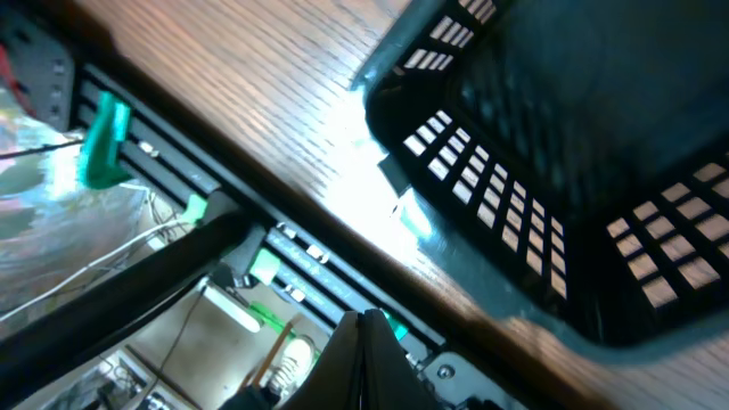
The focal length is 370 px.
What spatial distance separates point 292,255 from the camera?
0.793 feet

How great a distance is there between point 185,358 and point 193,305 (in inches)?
15.54

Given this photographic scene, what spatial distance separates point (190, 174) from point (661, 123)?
261 mm

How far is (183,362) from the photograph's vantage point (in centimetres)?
197.5

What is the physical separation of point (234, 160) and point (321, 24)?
10.9cm

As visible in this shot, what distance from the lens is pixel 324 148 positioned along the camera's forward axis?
22.6cm

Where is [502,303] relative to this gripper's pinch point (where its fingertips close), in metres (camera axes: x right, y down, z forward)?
(0.046, -0.002, 0.024)

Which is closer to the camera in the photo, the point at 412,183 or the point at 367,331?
the point at 367,331

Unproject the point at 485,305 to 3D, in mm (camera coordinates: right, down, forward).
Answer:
(41, 34, 122)

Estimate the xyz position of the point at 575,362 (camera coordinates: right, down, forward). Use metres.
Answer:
(0.126, 0.094, 0.215)

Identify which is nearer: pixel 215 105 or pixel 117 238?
pixel 215 105

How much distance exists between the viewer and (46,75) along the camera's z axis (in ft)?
0.833

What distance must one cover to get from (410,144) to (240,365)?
1.937 m

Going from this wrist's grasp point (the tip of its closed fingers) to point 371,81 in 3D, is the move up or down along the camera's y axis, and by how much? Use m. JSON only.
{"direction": "up", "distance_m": 0.074}

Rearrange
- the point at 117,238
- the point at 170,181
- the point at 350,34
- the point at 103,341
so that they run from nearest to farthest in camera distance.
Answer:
the point at 103,341
the point at 350,34
the point at 170,181
the point at 117,238

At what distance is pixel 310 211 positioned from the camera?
0.807 feet

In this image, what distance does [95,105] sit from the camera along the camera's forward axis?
266 mm

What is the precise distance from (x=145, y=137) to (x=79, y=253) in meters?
1.396

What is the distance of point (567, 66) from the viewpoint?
164 mm

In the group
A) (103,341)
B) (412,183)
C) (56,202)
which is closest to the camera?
(412,183)

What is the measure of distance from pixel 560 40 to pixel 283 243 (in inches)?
7.36

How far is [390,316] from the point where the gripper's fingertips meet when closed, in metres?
0.141

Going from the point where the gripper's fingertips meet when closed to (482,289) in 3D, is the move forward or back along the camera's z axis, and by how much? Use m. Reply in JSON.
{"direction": "forward", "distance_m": 0.025}

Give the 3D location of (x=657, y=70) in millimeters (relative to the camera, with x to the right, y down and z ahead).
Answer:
(124, -56, 153)

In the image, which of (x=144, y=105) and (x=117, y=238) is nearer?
(x=144, y=105)

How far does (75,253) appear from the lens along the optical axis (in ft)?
4.283

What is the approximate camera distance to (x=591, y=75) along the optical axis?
16.2 cm
